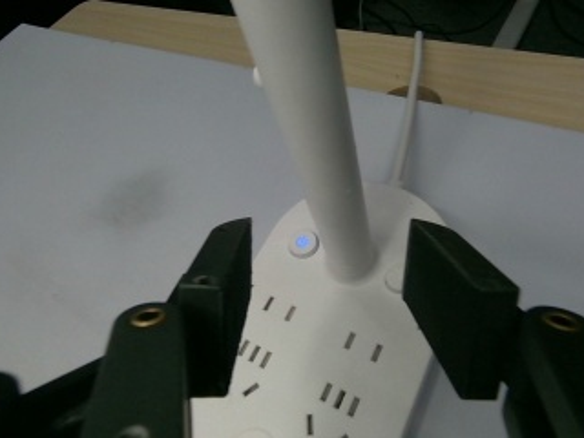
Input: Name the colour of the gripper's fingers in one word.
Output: Black
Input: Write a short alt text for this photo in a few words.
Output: Gripper over a white power strip base
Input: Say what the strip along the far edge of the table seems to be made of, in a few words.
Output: Light wood or wood-effect board
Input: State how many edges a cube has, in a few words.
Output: Twelve edges
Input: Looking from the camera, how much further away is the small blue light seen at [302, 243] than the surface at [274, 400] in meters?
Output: 0.038
